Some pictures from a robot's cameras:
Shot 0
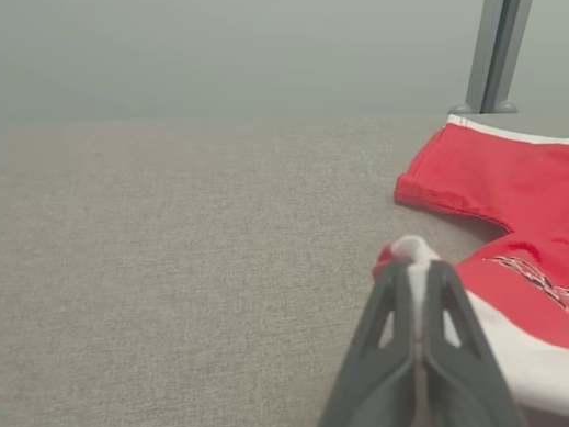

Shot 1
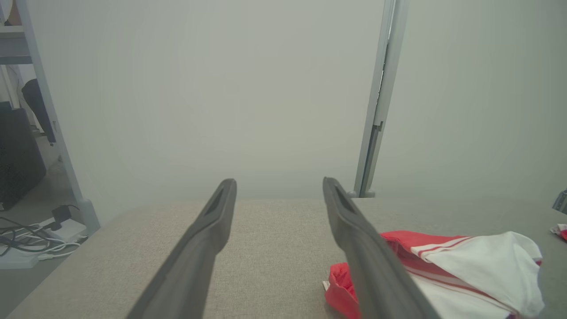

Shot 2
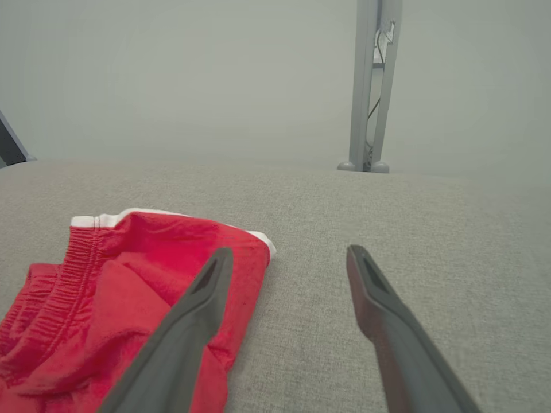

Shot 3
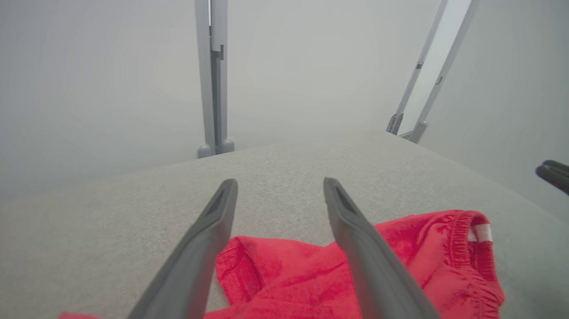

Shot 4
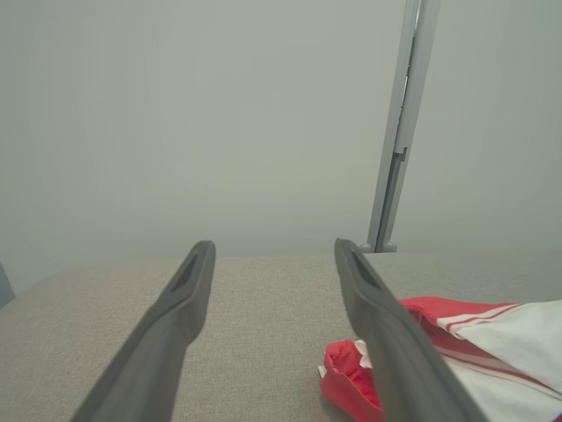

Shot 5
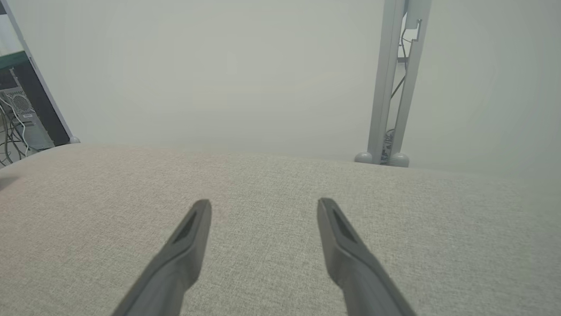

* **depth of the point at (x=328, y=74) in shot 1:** 66 cm
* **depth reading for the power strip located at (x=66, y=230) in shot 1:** 92 cm
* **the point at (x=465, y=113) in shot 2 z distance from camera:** 53 cm
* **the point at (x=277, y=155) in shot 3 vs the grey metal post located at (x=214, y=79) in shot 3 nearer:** The point at (x=277, y=155) in shot 3
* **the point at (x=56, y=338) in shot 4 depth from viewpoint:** 32 cm
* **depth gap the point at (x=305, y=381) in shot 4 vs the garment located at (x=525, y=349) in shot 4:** 5 cm
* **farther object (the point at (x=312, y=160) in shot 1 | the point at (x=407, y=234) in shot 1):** The point at (x=312, y=160) in shot 1
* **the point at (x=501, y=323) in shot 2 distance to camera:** 17 cm
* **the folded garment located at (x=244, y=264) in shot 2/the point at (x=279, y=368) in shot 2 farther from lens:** The folded garment located at (x=244, y=264) in shot 2
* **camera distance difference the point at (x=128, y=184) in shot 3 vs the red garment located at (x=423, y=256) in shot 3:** 10 cm
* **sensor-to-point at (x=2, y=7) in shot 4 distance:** 53 cm
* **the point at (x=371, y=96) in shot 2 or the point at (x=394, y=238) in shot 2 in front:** The point at (x=394, y=238) in shot 2
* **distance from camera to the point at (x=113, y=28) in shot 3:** 39 cm
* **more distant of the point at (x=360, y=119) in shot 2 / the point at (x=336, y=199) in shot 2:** The point at (x=360, y=119) in shot 2
